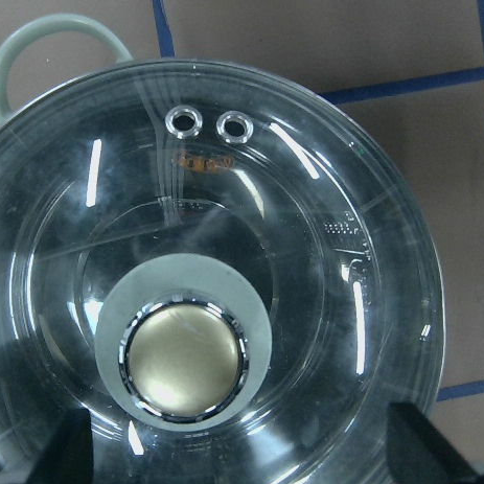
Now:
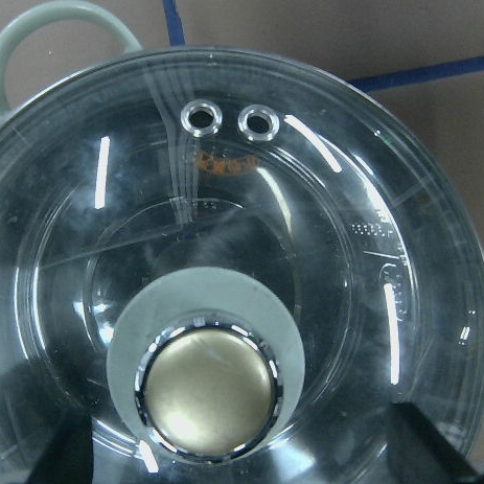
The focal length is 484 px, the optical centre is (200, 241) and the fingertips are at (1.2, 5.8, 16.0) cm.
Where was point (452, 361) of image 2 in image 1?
[408, 351]
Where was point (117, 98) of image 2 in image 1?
[109, 103]
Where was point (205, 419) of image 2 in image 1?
[180, 383]
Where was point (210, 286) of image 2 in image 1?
[188, 270]
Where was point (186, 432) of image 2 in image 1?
[163, 394]
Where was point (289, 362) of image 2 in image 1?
[257, 339]
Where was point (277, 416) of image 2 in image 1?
[243, 385]
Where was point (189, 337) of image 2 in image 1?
[167, 311]
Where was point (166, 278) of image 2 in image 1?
[149, 262]
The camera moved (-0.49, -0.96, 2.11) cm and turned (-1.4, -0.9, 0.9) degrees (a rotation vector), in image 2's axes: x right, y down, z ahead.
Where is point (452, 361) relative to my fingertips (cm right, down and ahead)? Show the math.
In image 1: (408, 351)
Lens distortion: small
With the camera's turn undone = (408, 351) rotated by (1.4, 0.9, -0.9) degrees = (418, 336)
Parallax in x = 418 − 452 = -34 px
Pixels from centre = 418 − 200 = 218 px
Depth = (focal length × move right − pixels from centre × move ahead) ÷ parallax = (484 × (-0.49) − 218 × 2.11) ÷ (-34) = (-237.16 − 459.98) ÷ (-34) = -697.14 ÷ (-34) = 20.5 cm
Right of the camera = (x − centre x) × depth ÷ focal length = (452 − 200) × 20.5 ÷ 484 = 10.7 cm
Down from the camera = (y − centre y) × depth ÷ focal length = (361 − 241) × 20.5 ÷ 484 = 5.1 cm
From the fingertips = (right, down, depth) − fingertips = (10.7, 5.1, 20.5) − (1.2, 5.8, 16.0) = (9.5, -0.7, 4.5) cm
Between the fingers? no
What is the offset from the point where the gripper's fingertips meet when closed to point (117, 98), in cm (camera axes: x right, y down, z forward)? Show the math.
In image 1: (109, 103)
Lens distortion: small
With the camera's turn undone = (109, 103) rotated by (1.4, 0.9, -0.9) degrees = (114, 92)
Parallax in y = 92 − 98 = -6 px, too small to triangulate
Depth by eye ≈ 19.2 cm
Right of the camera = (x − centre x) × depth ÷ focal length = (117 − 200) × 19.2 ÷ 484 = -3.3 cm
Down from the camera = (y − centre y) × depth ÷ focal length = (98 − 241) × 19.2 ÷ 484 = -5.7 cm
From the fingertips = (right, down, depth) − fingertips = (-3.3, -5.7, 19.2) − (1.2, 5.8, 16.0) = (-4.5, -11.5, 3.2) cm
Between the fingers? no
